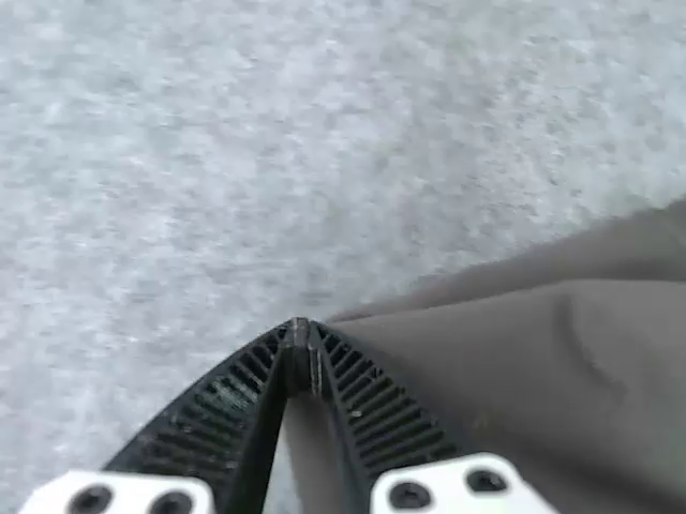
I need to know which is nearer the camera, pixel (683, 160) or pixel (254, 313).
pixel (254, 313)
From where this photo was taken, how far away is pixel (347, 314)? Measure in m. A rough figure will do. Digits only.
0.15
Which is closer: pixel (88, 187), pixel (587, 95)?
pixel (88, 187)
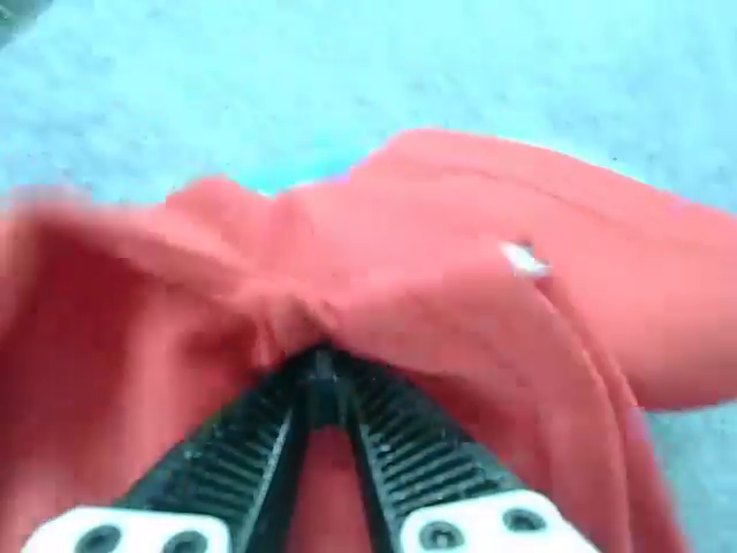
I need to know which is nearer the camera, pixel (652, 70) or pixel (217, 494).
pixel (217, 494)
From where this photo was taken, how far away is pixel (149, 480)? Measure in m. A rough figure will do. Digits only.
0.08
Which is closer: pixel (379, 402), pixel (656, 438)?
pixel (379, 402)
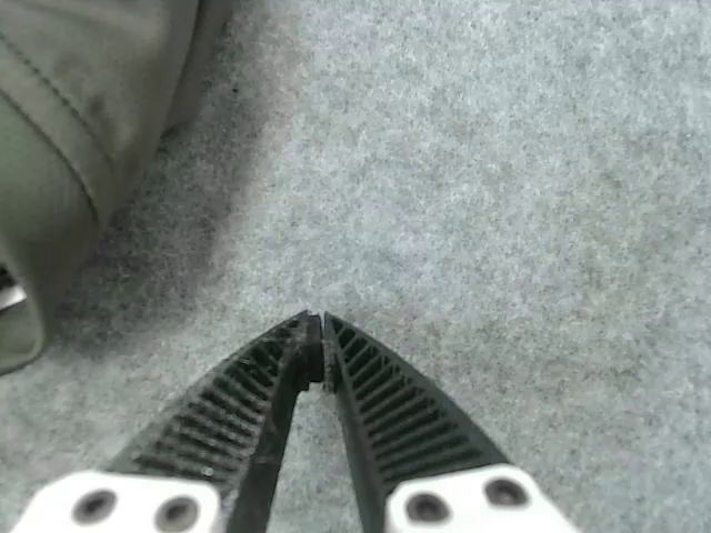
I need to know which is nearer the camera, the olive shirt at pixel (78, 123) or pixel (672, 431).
olive shirt at pixel (78, 123)
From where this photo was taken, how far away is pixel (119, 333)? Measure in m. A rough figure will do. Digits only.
0.13
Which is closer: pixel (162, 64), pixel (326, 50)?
pixel (162, 64)
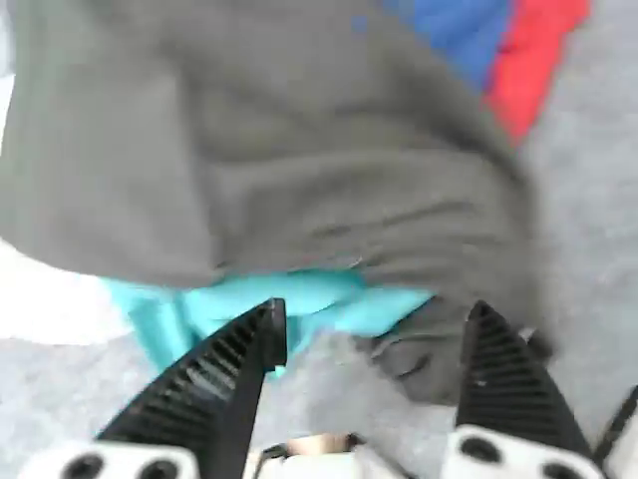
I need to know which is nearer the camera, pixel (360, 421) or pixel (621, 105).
pixel (621, 105)
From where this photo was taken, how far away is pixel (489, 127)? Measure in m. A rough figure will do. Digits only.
0.22
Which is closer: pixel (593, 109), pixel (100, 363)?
pixel (593, 109)
